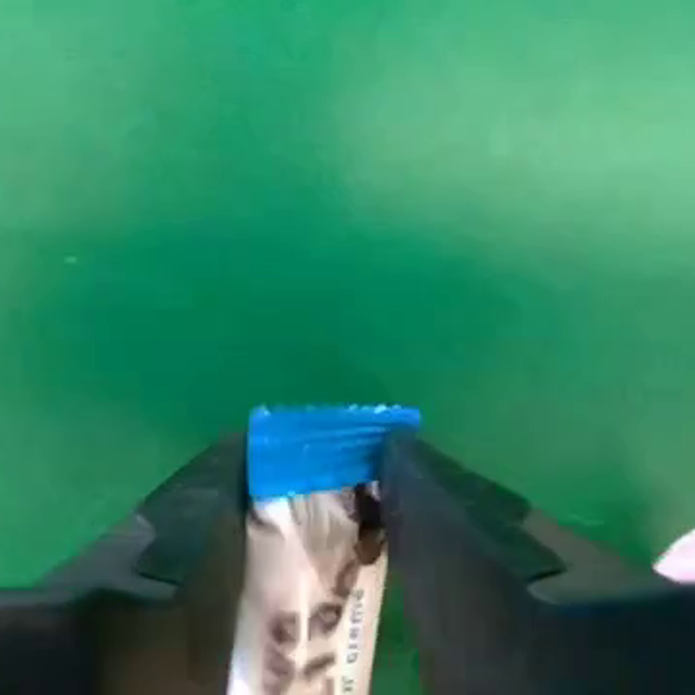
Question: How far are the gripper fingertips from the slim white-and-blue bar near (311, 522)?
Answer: 0.7 inches

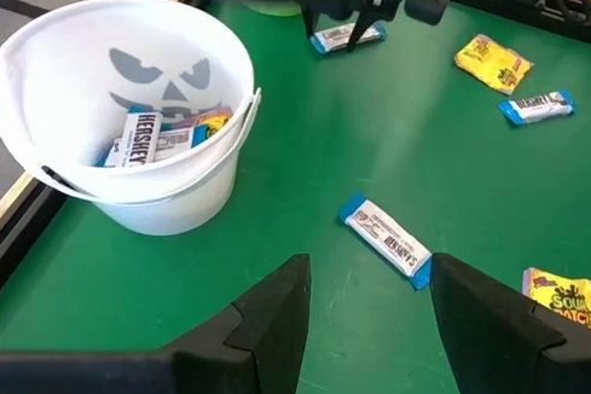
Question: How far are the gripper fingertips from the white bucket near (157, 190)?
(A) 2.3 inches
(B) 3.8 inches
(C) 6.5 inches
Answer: (C) 6.5 inches

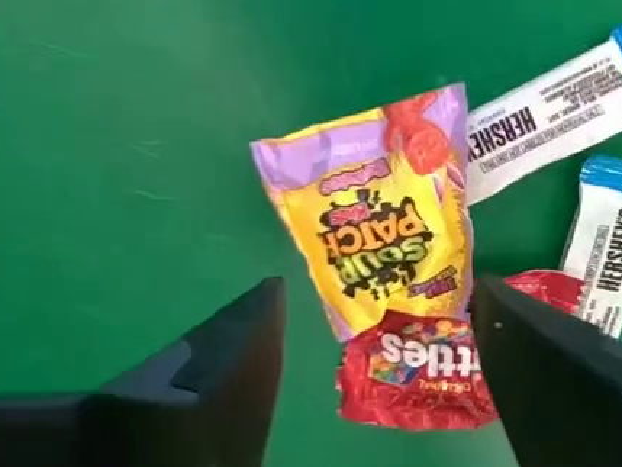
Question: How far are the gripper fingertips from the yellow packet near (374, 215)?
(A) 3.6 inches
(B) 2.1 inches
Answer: (B) 2.1 inches

